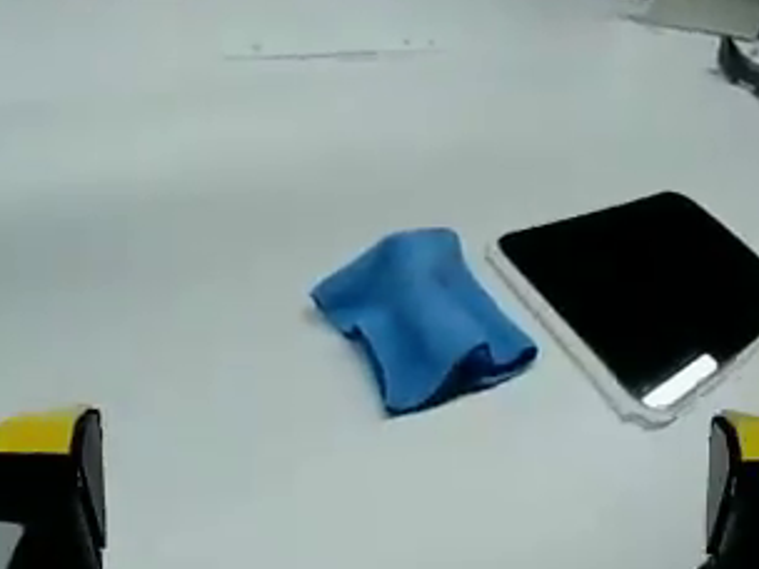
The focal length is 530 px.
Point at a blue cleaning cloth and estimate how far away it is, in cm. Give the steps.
Location: (435, 335)
Opposite edges: (373, 248), (470, 391)
Size in the image = sqrt((470 - 373)^2 + (391 - 248)^2) = 173 px
Real size: about 9.4 cm
Depth = focal length * real size / size in the image = 530 * 9.4 / 173 = 28.8 cm
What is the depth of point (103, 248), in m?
0.31
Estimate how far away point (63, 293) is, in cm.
27.0
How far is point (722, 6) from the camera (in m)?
1.35
